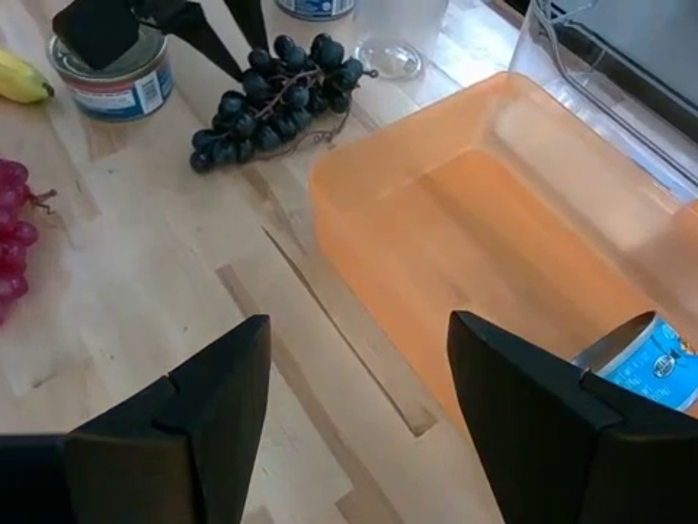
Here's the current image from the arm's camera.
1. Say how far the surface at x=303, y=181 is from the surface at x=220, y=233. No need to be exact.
3 inches.
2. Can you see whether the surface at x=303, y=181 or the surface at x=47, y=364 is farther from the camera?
The surface at x=303, y=181.
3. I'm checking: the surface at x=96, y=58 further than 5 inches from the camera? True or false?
True.
